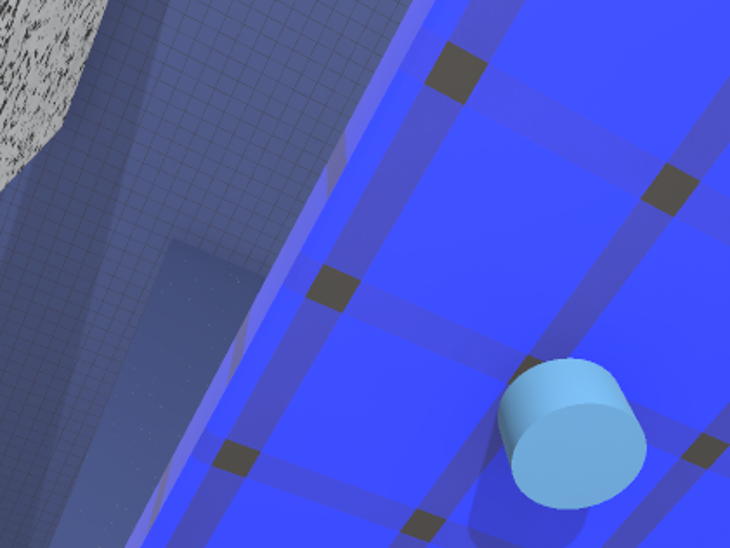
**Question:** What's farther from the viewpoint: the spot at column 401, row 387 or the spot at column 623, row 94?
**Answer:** spot at column 401, row 387

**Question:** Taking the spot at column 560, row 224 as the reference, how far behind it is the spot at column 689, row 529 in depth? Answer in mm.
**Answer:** 49

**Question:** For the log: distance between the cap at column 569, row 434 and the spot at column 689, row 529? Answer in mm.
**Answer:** 75

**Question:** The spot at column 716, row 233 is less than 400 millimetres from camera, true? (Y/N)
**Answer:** Y

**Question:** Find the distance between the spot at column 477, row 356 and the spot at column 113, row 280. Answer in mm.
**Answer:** 1000

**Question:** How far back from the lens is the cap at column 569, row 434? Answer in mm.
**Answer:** 196

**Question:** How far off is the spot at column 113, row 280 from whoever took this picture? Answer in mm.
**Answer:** 1135

